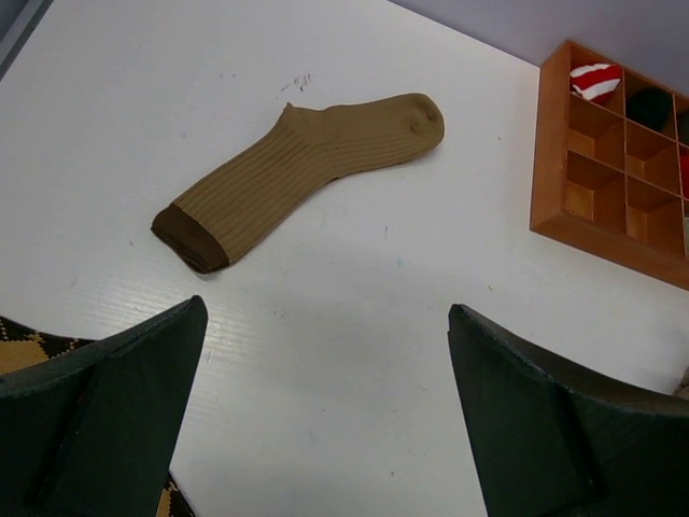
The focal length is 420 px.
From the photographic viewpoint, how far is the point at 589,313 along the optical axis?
469mm

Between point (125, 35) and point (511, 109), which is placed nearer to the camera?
point (125, 35)

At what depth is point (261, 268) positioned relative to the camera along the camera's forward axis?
14.97 inches

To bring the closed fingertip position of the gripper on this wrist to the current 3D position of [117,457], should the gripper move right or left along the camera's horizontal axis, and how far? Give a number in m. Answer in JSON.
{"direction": "left", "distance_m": 0.044}

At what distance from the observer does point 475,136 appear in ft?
1.646

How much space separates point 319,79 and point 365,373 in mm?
316

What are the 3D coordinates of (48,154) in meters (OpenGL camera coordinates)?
(-0.253, 0.092, -0.358)

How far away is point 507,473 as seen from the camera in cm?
9.5

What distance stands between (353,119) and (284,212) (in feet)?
0.439

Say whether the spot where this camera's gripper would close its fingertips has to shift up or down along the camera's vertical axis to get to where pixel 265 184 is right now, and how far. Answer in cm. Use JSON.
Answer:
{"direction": "up", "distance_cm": 8.9}

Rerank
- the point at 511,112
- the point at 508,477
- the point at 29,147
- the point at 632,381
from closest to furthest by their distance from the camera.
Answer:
the point at 508,477 < the point at 29,147 < the point at 632,381 < the point at 511,112

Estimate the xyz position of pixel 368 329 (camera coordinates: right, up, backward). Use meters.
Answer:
(0.024, -0.063, -0.391)

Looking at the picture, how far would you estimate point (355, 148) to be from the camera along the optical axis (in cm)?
43.7

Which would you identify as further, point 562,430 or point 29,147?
point 29,147

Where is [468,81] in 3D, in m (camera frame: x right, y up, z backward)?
(0.159, 0.227, -0.527)

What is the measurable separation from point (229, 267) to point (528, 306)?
0.310 metres

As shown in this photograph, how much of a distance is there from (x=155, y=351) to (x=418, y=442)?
317mm

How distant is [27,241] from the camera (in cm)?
33.3

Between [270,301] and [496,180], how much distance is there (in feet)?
0.983

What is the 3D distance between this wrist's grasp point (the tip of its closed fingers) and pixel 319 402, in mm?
234

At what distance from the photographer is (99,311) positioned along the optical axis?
33.2cm

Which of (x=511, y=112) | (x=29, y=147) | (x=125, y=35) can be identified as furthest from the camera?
(x=511, y=112)

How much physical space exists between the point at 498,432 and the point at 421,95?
42.5 cm

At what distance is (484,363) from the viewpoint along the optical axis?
0.363 ft

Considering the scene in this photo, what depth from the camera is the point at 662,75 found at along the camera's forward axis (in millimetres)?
558

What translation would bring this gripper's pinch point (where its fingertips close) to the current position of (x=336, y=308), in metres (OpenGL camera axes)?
(0.000, -0.026, -0.239)

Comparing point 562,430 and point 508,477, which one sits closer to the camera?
point 562,430
